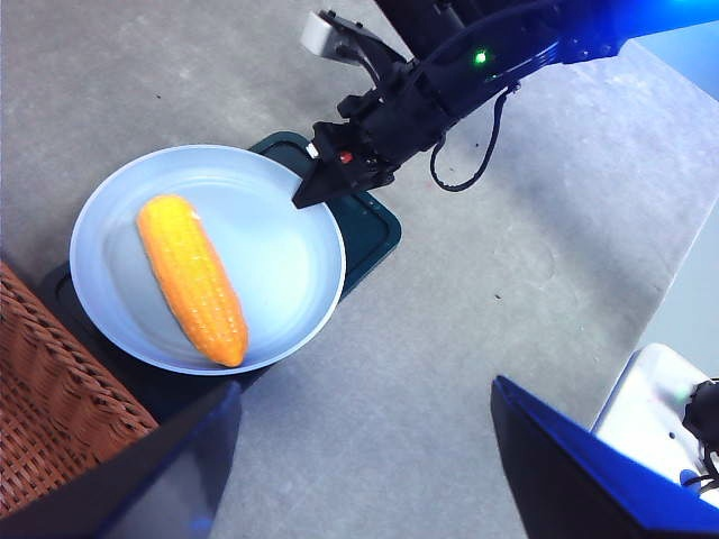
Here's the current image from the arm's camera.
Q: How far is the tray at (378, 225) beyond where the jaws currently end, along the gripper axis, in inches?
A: 14.5 inches
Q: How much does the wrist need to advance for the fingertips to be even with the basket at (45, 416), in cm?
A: 17.6 centimeters
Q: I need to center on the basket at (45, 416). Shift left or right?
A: left
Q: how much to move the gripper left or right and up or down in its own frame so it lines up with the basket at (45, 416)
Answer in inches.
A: left 8.4 inches / down 5.4 inches
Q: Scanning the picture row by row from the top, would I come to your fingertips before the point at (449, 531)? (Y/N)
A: Y
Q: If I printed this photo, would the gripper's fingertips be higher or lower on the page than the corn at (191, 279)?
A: lower
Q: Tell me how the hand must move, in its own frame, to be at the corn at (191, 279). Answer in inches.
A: left 5.1 inches / down 2.6 inches / forward 9.6 inches
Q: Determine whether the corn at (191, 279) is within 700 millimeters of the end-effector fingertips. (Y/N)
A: Y
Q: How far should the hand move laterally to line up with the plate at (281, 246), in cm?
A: left 7.8 centimeters
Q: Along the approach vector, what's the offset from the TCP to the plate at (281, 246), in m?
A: 0.325 meters
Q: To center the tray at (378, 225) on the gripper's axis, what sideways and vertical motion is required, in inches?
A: right 0.3 inches / down 2.4 inches
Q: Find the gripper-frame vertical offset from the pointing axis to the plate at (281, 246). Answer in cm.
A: down 6.7 centimeters
